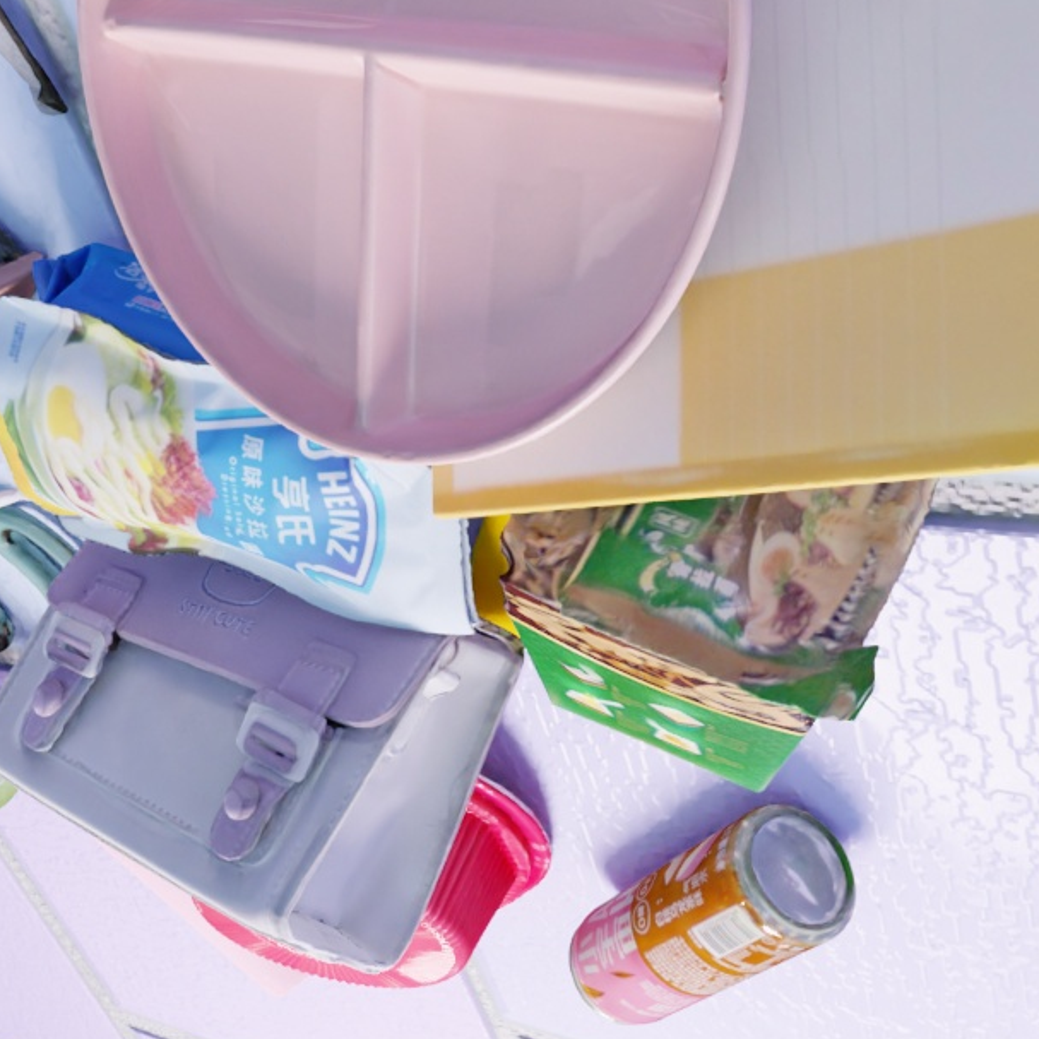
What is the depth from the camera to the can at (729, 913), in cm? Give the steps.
Opposite edges: (580, 993), (842, 848)
Physical span parallel to the image plane ≈ 12.8 cm
Apparent span = √((842 - 580)² + (993 - 848)²) = 299 px
Focal length ≈ 1570 px
Depth = focal length × physical span / apparent span = 1570 × 12.8 / 299 = 67.2 cm
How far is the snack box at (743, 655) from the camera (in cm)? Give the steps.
Opposite edges: (500, 542), (915, 542)
Physical span parallel to the image plane ≈ 13.3 cm
Apparent span = 915 - 500 = 415 px
Depth = focal length × physical span / apparent span = 1570 × 13.3 / 415 = 50.3 cm
